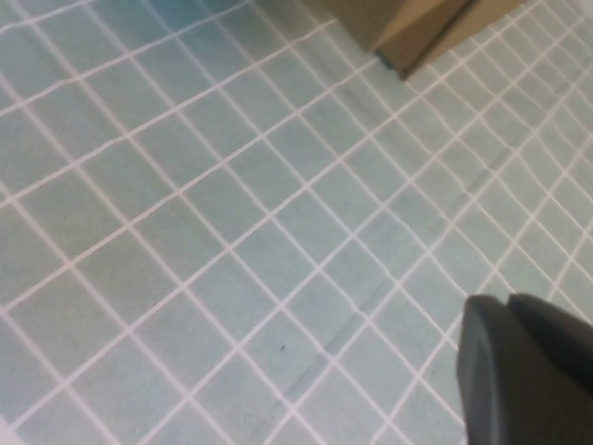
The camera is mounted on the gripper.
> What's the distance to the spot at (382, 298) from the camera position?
About 0.376 metres from the camera.
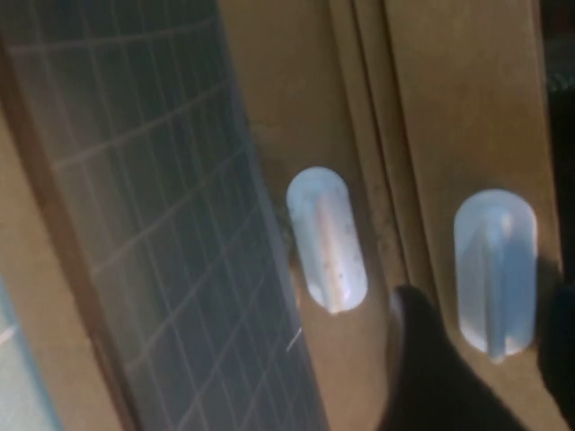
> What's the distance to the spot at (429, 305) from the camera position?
About 0.101 metres from the camera.
